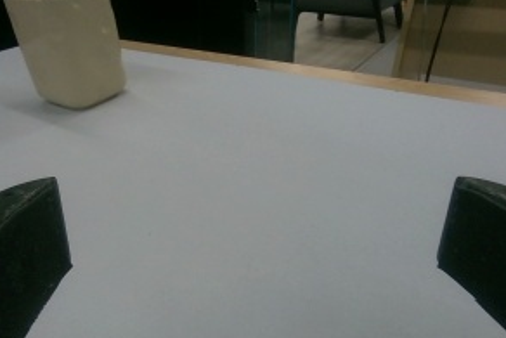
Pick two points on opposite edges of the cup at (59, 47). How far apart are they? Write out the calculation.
Physical span ≈ 9.7 cm
Endpoints: (25, 56), (117, 33)
Apparent span = √((117 − 25)² + (56 − 33)²) = 95 px
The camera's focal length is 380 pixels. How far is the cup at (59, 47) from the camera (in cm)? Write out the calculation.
Distance = focal length × physical span ÷ apparent span = 380 × 9.7 ÷ 95 = 38.8 cm
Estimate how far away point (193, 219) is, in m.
0.246
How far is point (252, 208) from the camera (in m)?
0.252
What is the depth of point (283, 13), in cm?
194.1
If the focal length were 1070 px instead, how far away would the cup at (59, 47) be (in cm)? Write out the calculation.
Distance = focal length × physical span ÷ apparent span = 1070 × 9.7 ÷ 95 = 109.3 cm
